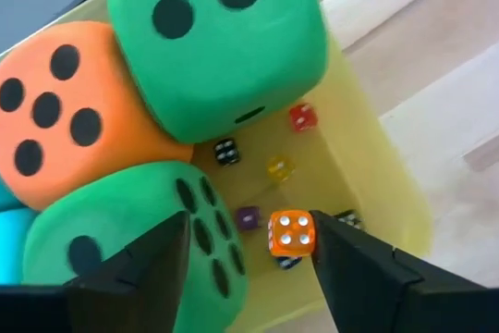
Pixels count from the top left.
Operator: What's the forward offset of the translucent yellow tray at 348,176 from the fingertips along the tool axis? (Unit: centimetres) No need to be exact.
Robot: Approx. 7 cm
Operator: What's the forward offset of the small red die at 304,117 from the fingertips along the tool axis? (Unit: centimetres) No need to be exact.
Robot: Approx. 9 cm
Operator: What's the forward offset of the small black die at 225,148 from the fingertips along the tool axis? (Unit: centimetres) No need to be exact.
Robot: Approx. 9 cm
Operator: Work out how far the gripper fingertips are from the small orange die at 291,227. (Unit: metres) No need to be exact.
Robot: Approx. 0.02 m
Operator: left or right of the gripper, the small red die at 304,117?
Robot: Right
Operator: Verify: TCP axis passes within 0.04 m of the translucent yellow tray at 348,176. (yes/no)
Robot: No
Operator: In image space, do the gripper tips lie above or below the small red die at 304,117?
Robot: Below
